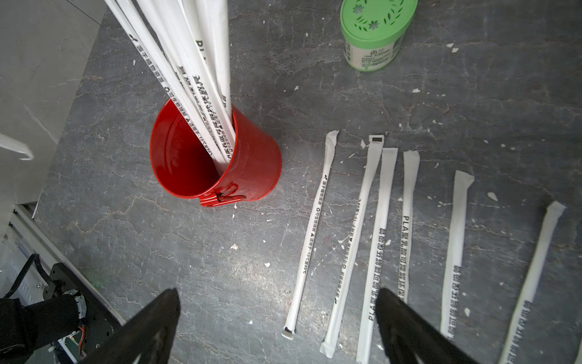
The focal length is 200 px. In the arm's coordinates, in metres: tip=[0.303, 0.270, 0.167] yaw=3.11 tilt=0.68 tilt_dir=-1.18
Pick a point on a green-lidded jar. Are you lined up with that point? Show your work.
Green-lidded jar: pixel (374, 20)
Spot straight below the gripper: (323, 248)
Error right in the picture ~ 0.062 m
Error up in the picture ~ 0.211 m
Picture right, in the arm's axes = (cos(yaw), sin(yaw)) = (cos(3.11), sin(3.11)) = (-1.000, 0.032)
Picture up, in the arm's axes = (-sin(yaw), cos(yaw)) = (-0.032, -1.000)
Move = error right * picture right + error up * picture up = 0.062 * (-1.000, 0.032) + 0.211 * (-0.032, -1.000) = (-0.069, -0.209) m
Target = tip + move = (0.303, 0.270) + (-0.069, -0.209) = (0.234, 0.061) m
Distance to move = sqrt((-0.069)**2 + (-0.209)**2) = 0.220 m
Lined up (within 0.02 m)? 0.220 >= 0.02, so no
